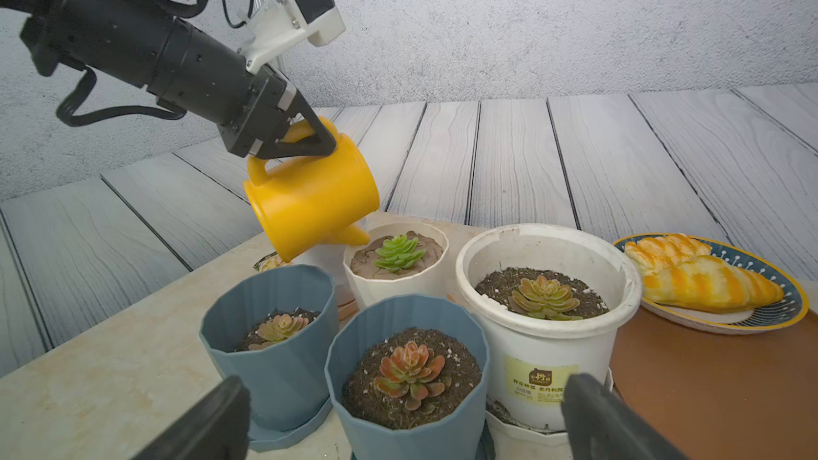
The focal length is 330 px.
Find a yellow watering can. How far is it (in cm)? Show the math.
Position in the image: (310, 197)
Endpoints: (261, 225), (368, 167)
Apparent span = √((368 - 261)² + (225 - 167)²) = 122 px
Actual span ≈ 11.8 cm
Distance = focal length × actual span / apparent span = 330 × 11.8 / 122 = 31.9 cm
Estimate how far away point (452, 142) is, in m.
0.692
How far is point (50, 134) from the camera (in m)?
0.565
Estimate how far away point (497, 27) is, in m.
0.614
